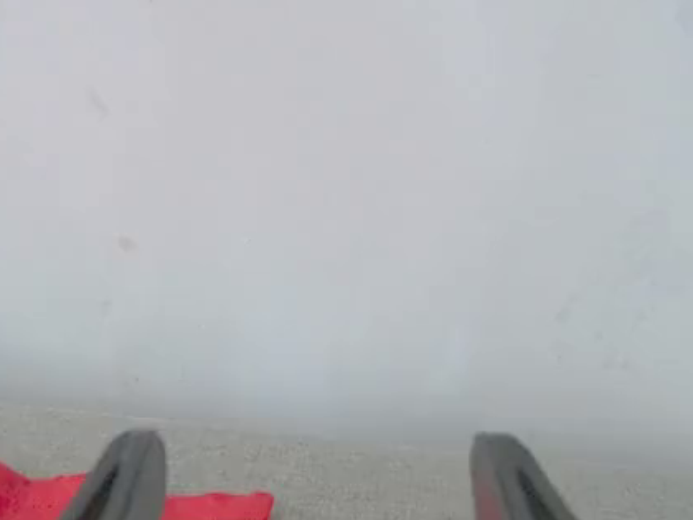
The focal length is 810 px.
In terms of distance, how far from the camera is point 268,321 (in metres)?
0.51

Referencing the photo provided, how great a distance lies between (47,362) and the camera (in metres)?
0.54

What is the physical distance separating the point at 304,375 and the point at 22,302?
187 millimetres

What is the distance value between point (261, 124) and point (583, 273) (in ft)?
0.67

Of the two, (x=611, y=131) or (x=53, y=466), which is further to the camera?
(x=611, y=131)

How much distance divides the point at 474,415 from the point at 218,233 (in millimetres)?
210

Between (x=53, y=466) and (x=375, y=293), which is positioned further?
(x=375, y=293)

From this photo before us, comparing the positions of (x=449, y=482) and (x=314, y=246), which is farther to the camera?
(x=314, y=246)

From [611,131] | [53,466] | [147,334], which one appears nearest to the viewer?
[53,466]

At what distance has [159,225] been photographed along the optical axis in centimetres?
48.1

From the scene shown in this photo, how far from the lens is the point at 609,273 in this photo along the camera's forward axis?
1.576 ft

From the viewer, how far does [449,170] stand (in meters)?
0.45

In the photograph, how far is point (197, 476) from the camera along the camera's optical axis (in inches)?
14.95

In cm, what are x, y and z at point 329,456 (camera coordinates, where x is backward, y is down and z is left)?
(-39.9, 9.8, 0.9)

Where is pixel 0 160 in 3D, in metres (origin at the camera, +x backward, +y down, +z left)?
(-0.464, -0.056, 0.197)

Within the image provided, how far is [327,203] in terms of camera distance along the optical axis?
46.7 centimetres

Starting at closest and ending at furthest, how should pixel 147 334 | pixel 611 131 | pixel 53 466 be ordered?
1. pixel 53 466
2. pixel 611 131
3. pixel 147 334

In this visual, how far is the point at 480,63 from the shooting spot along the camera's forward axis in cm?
42.1

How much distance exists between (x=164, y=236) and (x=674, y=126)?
0.29 meters

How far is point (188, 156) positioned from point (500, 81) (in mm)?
171

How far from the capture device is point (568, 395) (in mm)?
528

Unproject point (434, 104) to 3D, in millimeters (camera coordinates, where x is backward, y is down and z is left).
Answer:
(-434, -79, -45)

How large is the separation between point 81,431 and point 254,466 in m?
0.09
